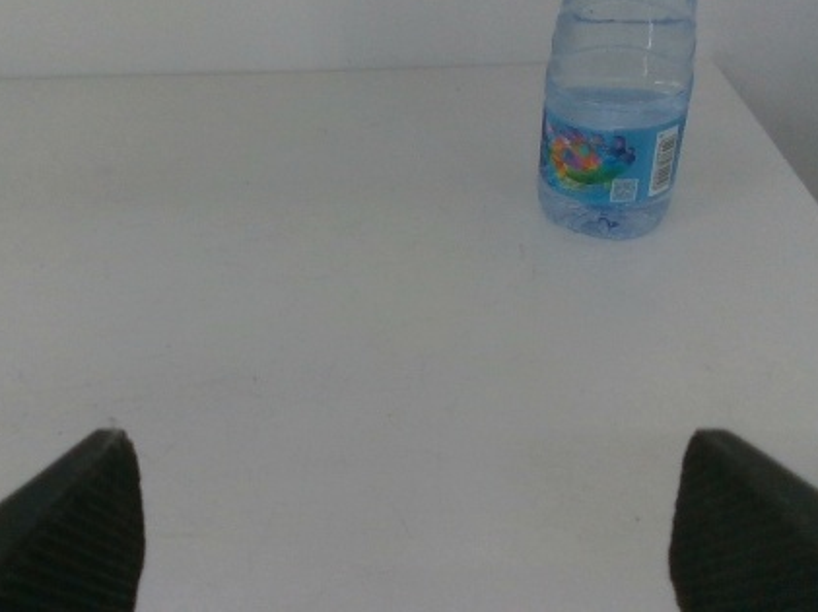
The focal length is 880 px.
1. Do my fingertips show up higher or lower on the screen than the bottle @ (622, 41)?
Lower.
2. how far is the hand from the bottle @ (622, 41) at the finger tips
~31.3 centimeters.
